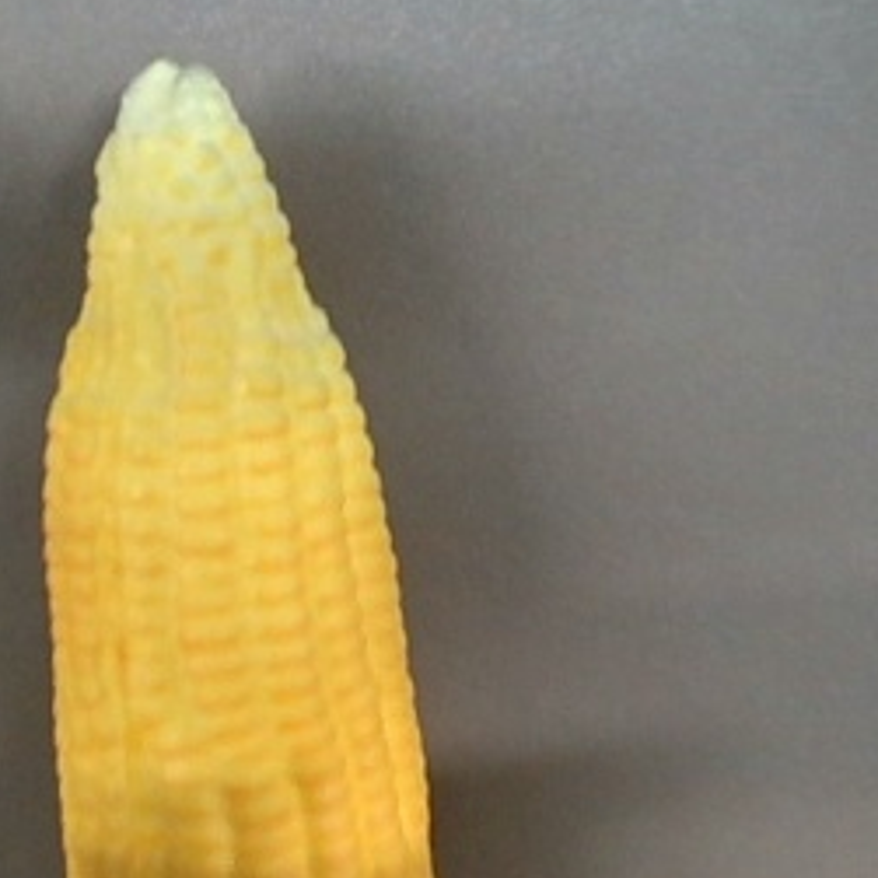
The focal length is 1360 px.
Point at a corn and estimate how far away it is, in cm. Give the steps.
Location: (236, 729)
Edges: (59, 733), (410, 695)
Size in the image = √((410 − 59)² + (733 − 695)²) = 353 px
Physical size ≈ 4.1 cm
Depth = focal length × physical size / size in the image = 1360 × 4.1 / 353 = 15.8 cm
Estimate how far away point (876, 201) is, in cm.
17.0
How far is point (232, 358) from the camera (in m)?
0.148
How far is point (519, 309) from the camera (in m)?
0.175
